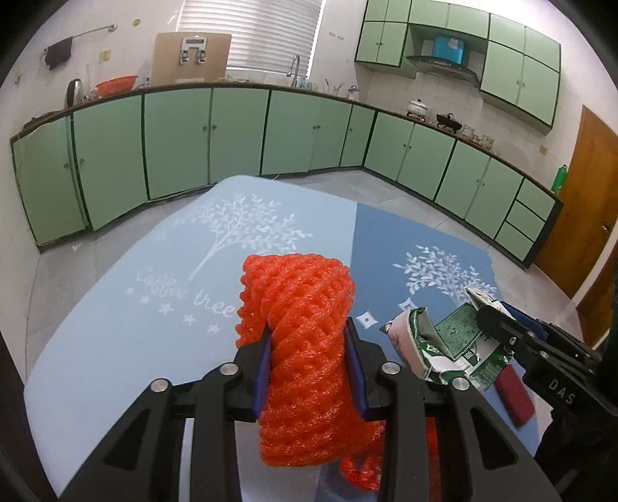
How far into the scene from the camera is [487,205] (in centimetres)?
163.2

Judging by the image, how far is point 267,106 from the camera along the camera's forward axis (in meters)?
1.375

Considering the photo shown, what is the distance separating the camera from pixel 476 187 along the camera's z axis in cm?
165.9

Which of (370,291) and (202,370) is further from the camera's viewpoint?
(370,291)

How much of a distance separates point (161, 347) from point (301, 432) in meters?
0.162

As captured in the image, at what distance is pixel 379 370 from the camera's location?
74 millimetres

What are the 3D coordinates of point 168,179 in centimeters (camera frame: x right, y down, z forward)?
(-88.3, -52.6, 122.8)

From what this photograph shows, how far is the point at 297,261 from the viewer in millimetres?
119

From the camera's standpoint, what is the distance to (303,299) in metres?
0.100

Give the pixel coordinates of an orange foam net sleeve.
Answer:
[305, 328]

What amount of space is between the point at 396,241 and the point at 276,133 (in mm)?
1554

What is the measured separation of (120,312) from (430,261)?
1.411 feet

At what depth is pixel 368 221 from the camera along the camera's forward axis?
415 mm

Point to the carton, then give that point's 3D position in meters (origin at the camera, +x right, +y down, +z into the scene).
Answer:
(460,340), at (0.107, 0.055, 0.136)

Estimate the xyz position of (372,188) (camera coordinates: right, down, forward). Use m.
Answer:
(0.605, -0.711, 2.115)

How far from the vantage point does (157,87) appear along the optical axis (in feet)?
2.680

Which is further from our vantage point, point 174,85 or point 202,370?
point 174,85

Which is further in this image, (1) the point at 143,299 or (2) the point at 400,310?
(2) the point at 400,310

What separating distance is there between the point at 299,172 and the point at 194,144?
106.4 cm

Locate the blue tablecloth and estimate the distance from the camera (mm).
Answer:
[155, 309], 199 mm
